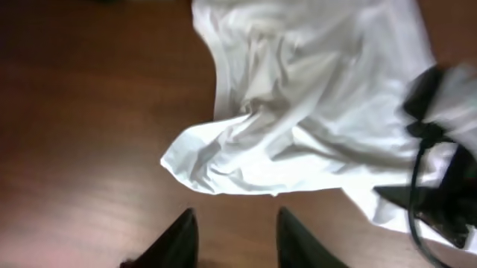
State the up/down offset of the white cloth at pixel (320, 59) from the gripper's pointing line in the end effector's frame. up 17 millimetres
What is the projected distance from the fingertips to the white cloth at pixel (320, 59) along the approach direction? 282 millimetres
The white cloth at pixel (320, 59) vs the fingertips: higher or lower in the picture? higher
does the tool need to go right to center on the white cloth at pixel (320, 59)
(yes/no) yes
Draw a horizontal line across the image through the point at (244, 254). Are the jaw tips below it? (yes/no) no
